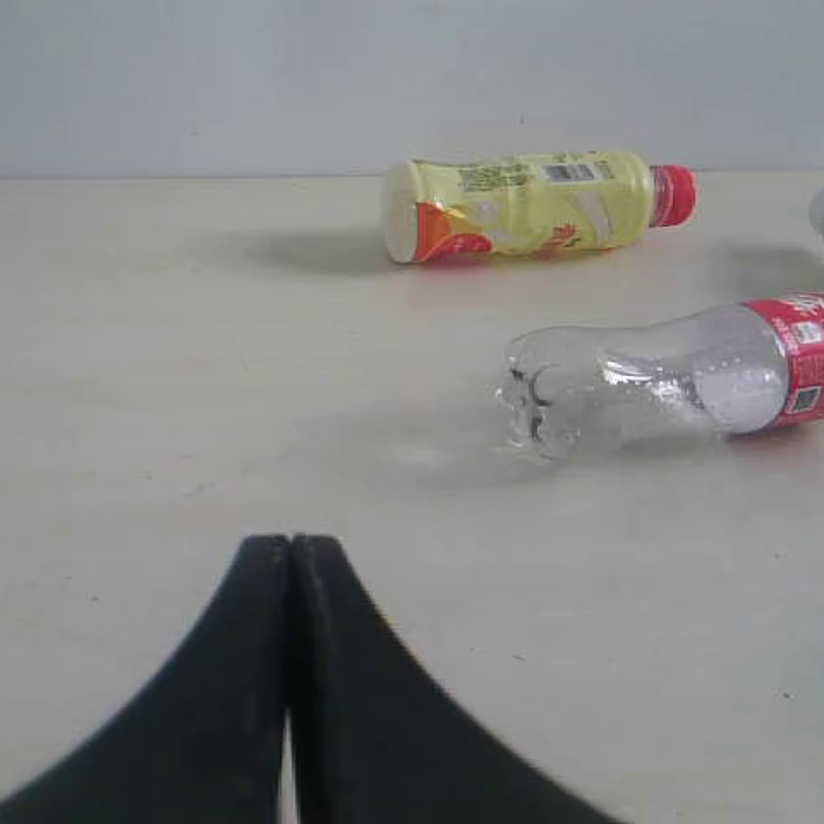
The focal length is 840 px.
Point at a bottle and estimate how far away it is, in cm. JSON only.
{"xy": [519, 205], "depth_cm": 51.9}
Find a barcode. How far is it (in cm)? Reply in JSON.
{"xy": [569, 172], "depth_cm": 52.4}
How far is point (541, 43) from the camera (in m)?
0.61
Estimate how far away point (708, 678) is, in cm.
30.1
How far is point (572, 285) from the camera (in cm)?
52.7
